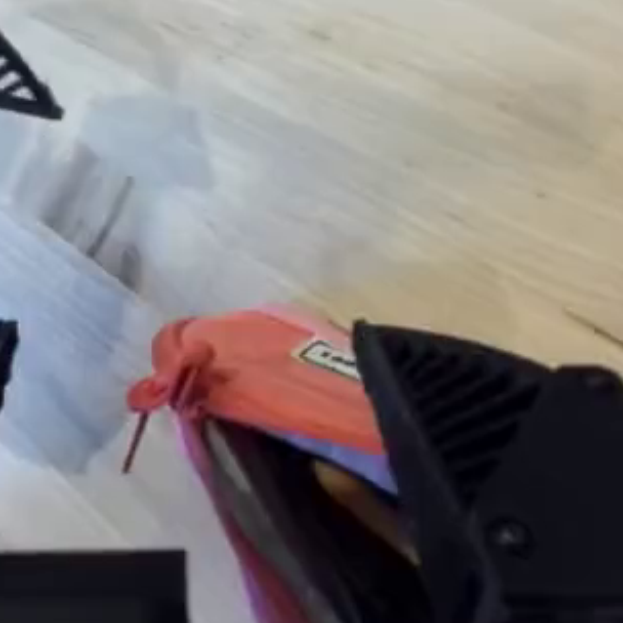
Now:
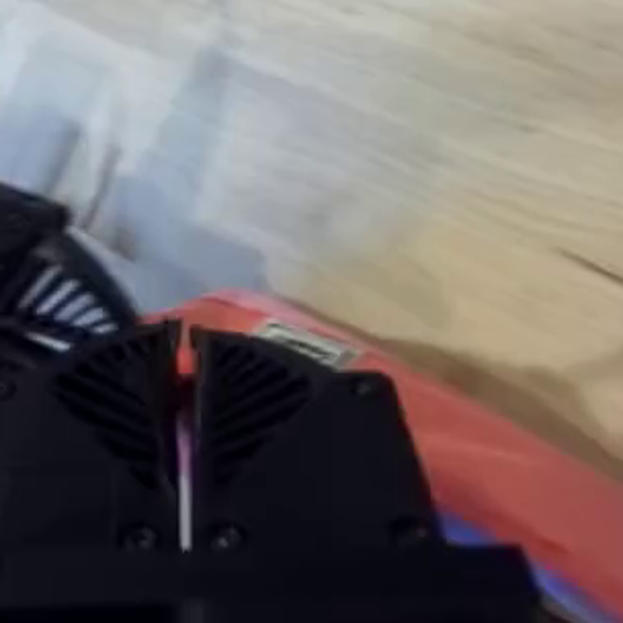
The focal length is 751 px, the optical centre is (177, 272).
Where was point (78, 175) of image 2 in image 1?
[90, 202]
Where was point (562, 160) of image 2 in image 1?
[574, 228]
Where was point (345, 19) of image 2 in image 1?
[368, 74]
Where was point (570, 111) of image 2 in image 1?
[584, 182]
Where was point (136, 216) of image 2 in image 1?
[144, 246]
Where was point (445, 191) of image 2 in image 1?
[459, 248]
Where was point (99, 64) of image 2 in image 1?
[118, 95]
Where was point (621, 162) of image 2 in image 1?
out of view
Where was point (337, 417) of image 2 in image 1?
on the gripper
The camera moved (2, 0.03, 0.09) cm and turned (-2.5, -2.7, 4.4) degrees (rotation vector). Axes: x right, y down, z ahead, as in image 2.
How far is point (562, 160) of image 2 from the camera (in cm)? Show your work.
Same point in image 1: (574, 228)
Lens distortion: small
Without the rotation = (574, 228) rotated by (2.5, 2.7, -4.4) degrees = (616, 161)
Shift in x = 616 − 562 = 54 px
Pixels from centre = 616 − 177 = 439 px
Depth = (focal length × move right − pixels from centre × move ahead) / shift = (751 × 2 − 439 × 0.09) / 54 = (1502 − 39.51) / 54 = 1462.49 / 54 = 27.1 cm
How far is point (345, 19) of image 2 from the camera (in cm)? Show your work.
Same point in image 1: (368, 74)
Lens distortion: small
Without the rotation = (368, 74) rotated by (2.5, 2.7, -4.4) degrees = (391, 20)
Shift in x = 391 − 345 = 46 px
Pixels from centre = 391 − 177 = 214 px
Depth = (focal length × move right − pixels from centre × move ahead) / shift = (751 × 2 − 214 × 0.09) / 46 = (1502 − 19.26) / 46 = 1482.74 / 46 = 32.2 cm
